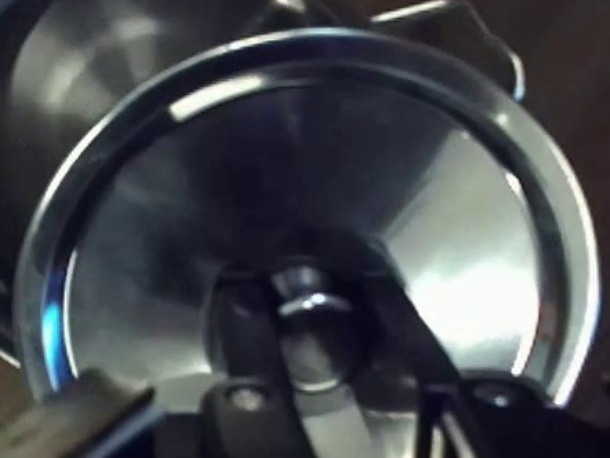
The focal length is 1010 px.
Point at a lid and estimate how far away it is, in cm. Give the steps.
Pixel: (323, 137)
Edge pixels: (68, 158), (585, 356)
Span in pixels = √((585 - 68)² + (356 - 158)²) = 554 px
True span ≈ 9.7 cm
Depth = focal length · true span / span in pixels = 1010 · 9.7 / 554 = 17.7 cm
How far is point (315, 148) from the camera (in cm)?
17.0
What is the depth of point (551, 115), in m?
0.224
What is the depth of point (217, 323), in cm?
16.5
